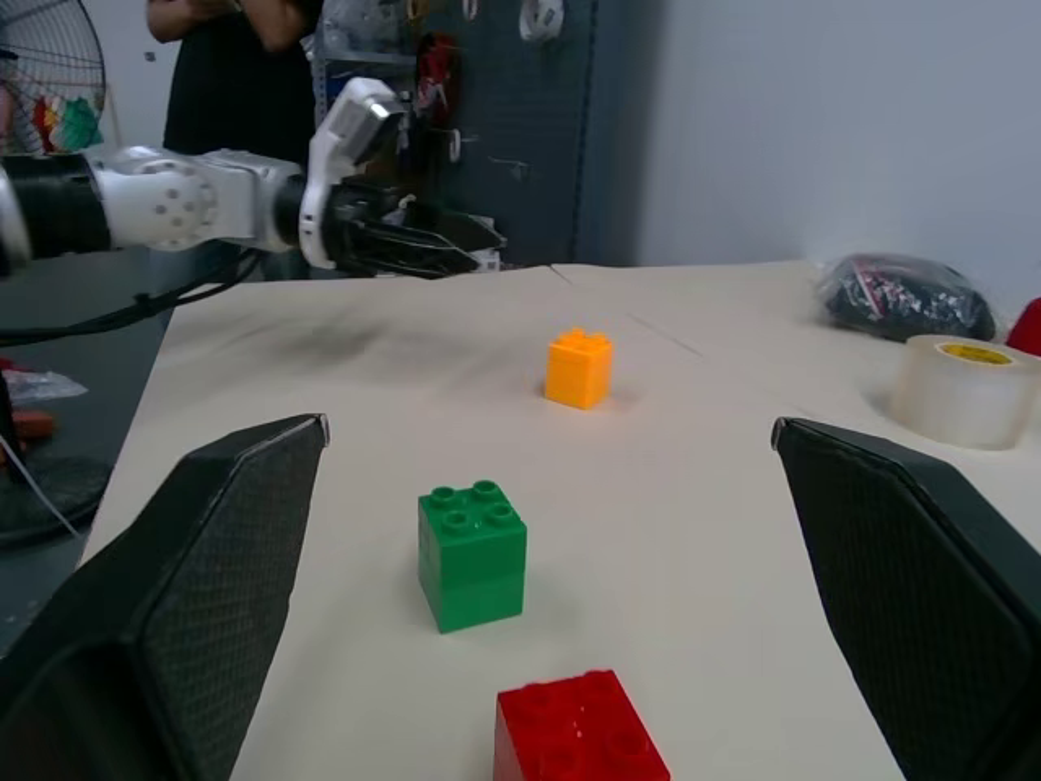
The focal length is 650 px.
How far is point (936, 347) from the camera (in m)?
0.412
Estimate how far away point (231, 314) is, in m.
0.537
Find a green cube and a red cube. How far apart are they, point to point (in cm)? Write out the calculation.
Green cube: pixel (474, 554), depth ≈ 21.6 cm
Red cube: pixel (583, 733), depth ≈ 14.5 cm
Offset in the image plane ≈ 3.7 cm
Depth offset = 21.6 - 14.5 = 7.1 cm
Total distance = √(offset in the image plane² + depth offset²) = √(3.7² + 7.1²) = 8.0 cm
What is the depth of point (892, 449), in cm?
7.8
